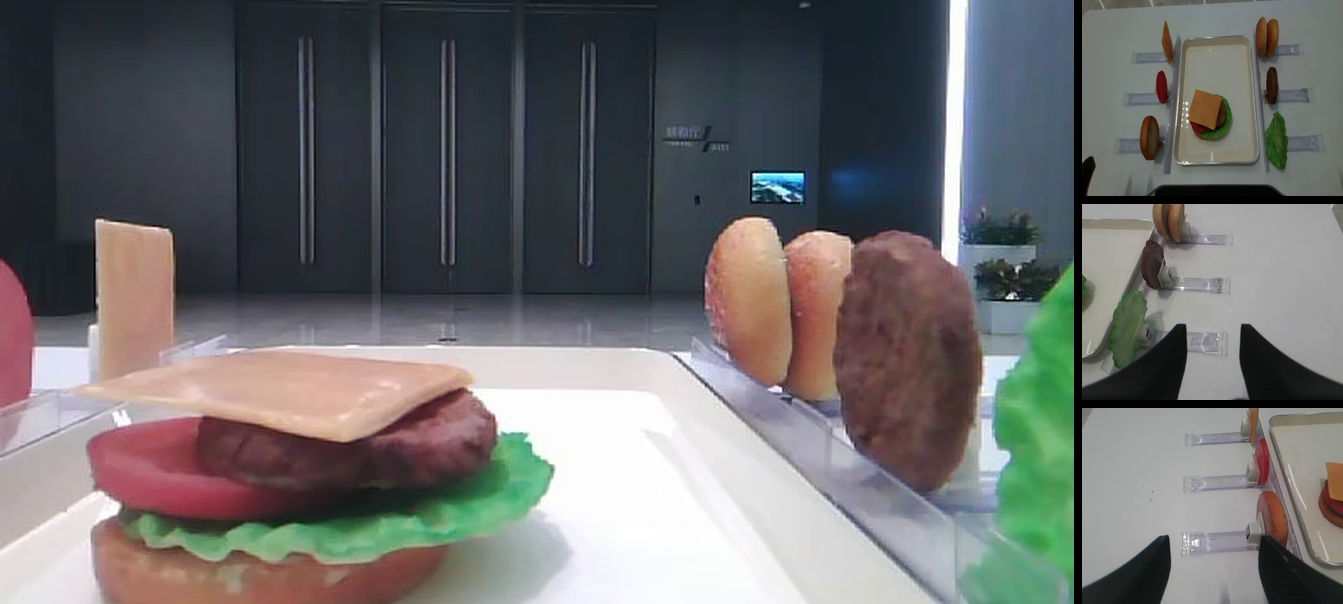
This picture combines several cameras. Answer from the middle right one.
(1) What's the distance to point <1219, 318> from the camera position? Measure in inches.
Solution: 14.4 in.
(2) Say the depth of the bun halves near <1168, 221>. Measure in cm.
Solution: 43.2 cm.
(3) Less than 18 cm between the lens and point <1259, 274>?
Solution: No.
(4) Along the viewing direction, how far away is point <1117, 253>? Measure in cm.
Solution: 48.0 cm.
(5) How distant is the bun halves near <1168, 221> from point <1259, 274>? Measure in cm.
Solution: 22.5 cm.
